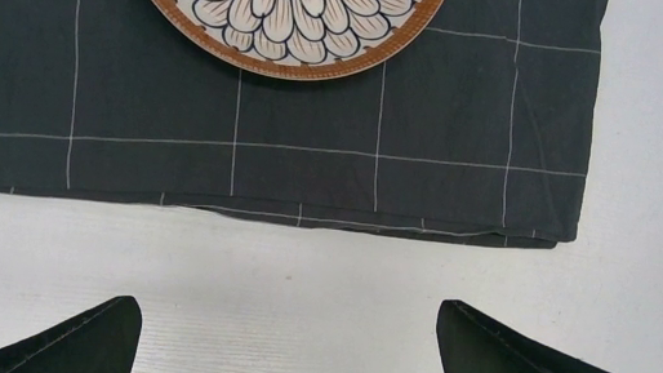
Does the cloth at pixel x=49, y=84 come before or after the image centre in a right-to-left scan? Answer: After.
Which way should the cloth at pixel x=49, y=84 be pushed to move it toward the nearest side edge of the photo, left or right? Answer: Left.
